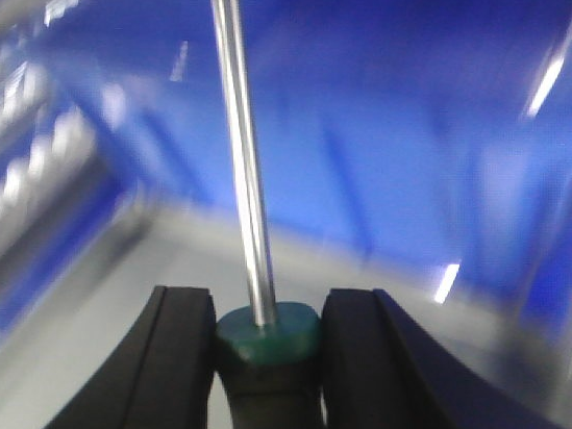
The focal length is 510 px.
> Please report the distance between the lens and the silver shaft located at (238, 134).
Estimated at 10.8 cm.
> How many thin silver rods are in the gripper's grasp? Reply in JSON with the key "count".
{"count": 1}
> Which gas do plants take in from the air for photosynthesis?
Carbon dioxide
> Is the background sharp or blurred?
The background is blurred.
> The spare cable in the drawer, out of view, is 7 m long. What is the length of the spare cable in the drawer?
7 m
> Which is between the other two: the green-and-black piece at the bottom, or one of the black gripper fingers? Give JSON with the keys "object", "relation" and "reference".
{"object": "green-and-black piece", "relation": "between", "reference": "black gripper fingers"}
